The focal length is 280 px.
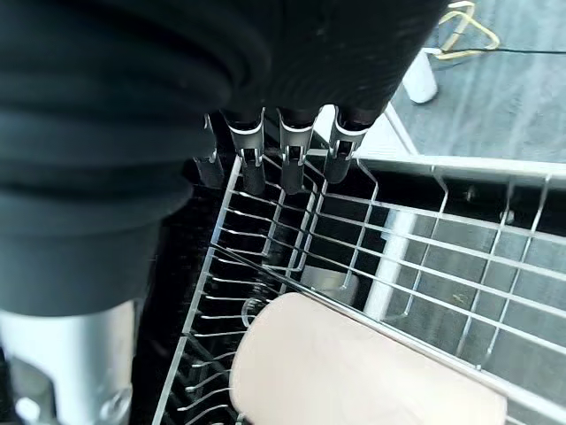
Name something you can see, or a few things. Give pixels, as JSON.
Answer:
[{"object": "cup", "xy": [354, 373]}]

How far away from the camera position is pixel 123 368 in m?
0.08

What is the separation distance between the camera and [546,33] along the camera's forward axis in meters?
0.52

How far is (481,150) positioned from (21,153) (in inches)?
27.90

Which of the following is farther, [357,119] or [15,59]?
[357,119]

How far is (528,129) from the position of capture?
1.701 ft

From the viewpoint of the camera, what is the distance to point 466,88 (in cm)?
59.6

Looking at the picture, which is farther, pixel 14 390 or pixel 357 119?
pixel 357 119

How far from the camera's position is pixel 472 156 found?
567 millimetres

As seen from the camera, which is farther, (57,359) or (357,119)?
(357,119)

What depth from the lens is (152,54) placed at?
0.04 metres

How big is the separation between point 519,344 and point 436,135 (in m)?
0.54

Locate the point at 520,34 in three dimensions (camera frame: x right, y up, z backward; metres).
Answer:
(0.506, 0.391, -0.550)

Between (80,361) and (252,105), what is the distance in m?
0.08

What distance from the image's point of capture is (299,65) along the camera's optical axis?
2.48 inches

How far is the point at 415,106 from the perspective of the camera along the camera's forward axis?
0.66 metres

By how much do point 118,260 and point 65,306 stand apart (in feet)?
0.05

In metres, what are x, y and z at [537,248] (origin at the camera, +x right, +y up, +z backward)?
(0.197, -0.015, -0.204)
